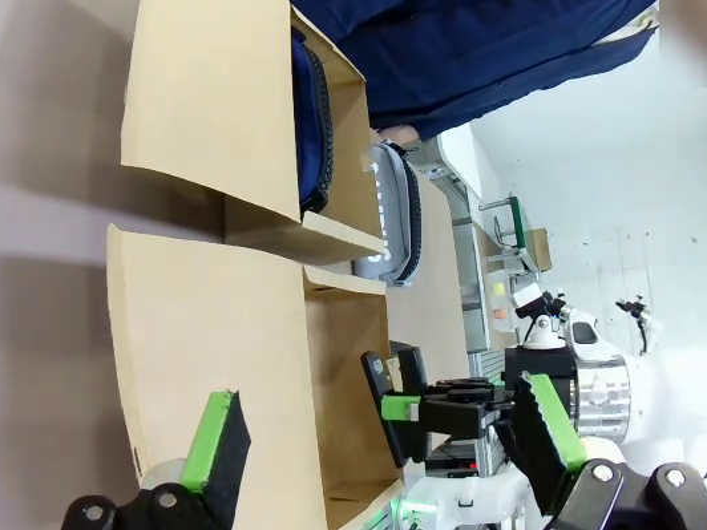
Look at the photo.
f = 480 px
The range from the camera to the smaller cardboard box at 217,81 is 314 millimetres.
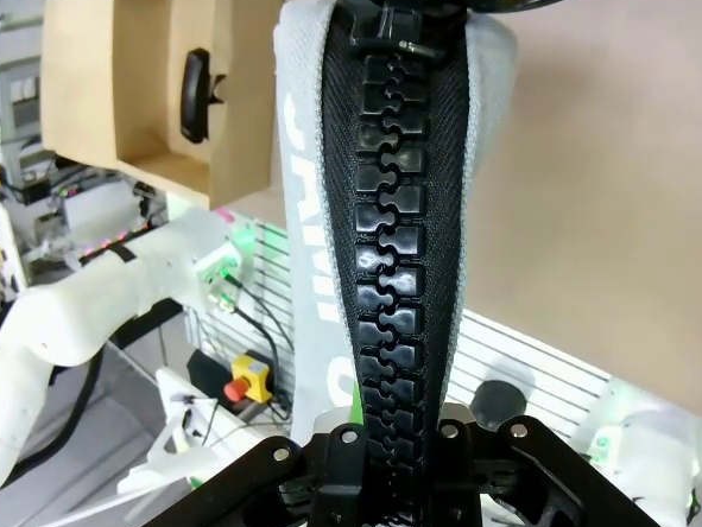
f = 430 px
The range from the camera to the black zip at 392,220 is 80 millimetres.
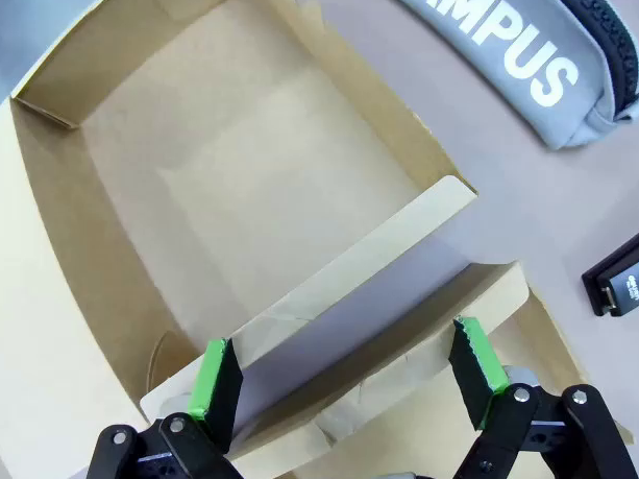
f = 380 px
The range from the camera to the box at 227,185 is 249 millimetres.
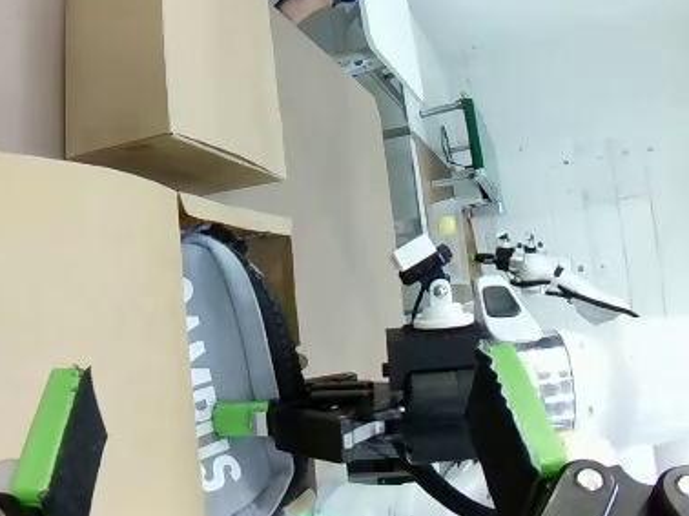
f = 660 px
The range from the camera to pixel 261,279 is 437 millimetres.
